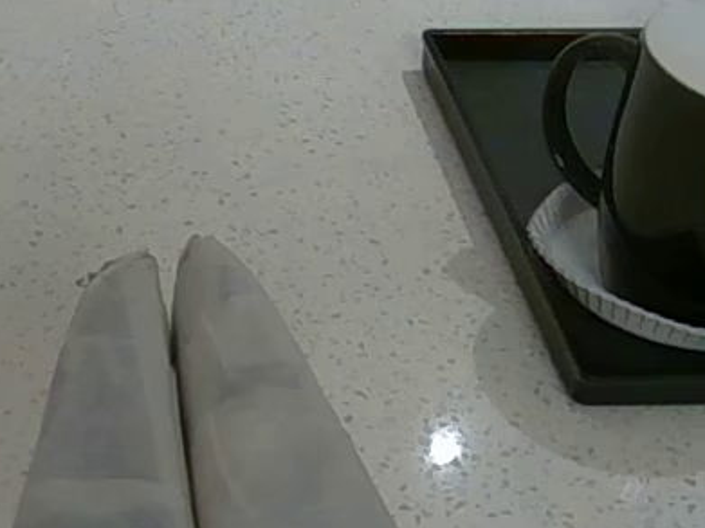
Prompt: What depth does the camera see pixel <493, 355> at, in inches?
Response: I'd say 18.1 inches.

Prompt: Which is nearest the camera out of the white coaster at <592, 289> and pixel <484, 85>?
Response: The white coaster at <592, 289> sits closer.

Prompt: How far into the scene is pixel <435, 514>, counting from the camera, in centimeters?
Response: Looks like 39.4 centimeters.

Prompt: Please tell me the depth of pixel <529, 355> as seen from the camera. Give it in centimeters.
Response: Its depth is about 46.3 centimeters.

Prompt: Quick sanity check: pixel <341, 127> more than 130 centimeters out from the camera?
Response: No

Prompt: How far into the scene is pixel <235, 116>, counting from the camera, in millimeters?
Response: Somewhere near 573 millimeters.

